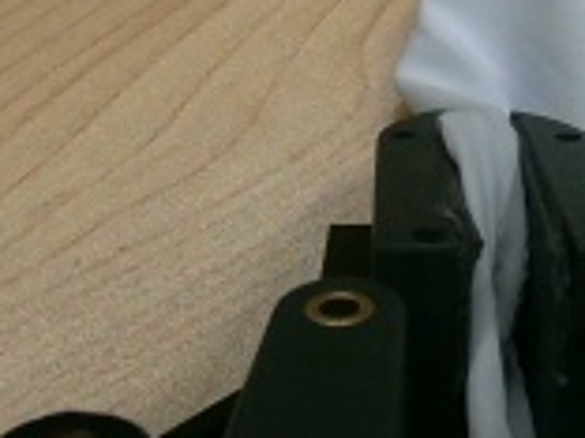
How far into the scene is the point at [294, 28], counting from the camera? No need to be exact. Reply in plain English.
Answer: Roughly 13 cm from the viewpoint.
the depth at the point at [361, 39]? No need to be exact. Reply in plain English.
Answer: 13 cm from the camera.
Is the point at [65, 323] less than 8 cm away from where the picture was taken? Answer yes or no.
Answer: no
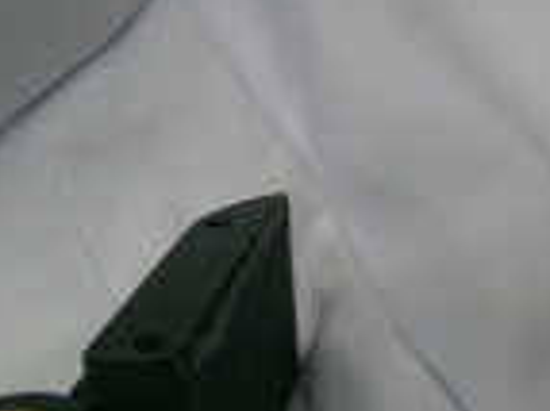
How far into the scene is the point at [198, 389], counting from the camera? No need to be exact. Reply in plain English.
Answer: Roughly 7 cm from the viewpoint.
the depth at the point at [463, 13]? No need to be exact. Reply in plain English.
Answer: 15 cm from the camera.
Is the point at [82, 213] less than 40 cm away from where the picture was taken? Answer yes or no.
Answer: yes
